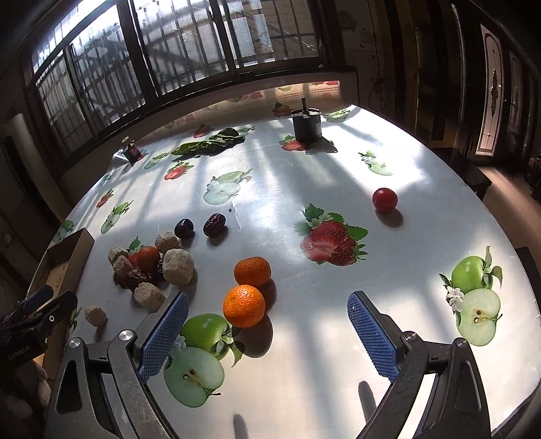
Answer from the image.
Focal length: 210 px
From where the picture was taken, the small red fruit @ column 384, row 200 is about 20.4 centimetres away.
The camera is separated from the surface at column 196, row 166 by 40.5 centimetres.
Of the surface at column 268, row 183 and the surface at column 342, row 369, the one in front from the camera's view is the surface at column 342, row 369.
From the camera's viewpoint, the farther of the surface at column 314, row 379 and the surface at column 162, row 315 is the surface at column 314, row 379.
